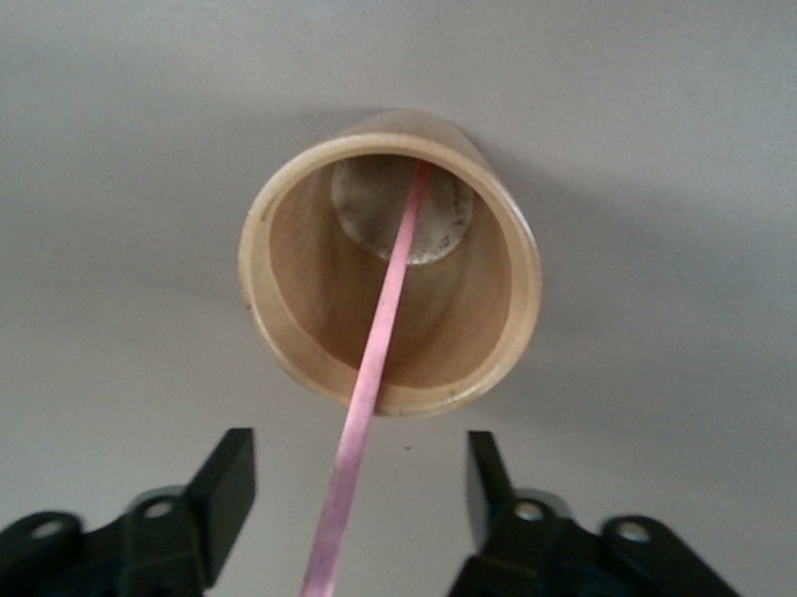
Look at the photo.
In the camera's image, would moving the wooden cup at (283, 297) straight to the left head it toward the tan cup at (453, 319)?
no
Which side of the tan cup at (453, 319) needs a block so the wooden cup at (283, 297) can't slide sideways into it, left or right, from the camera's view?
left
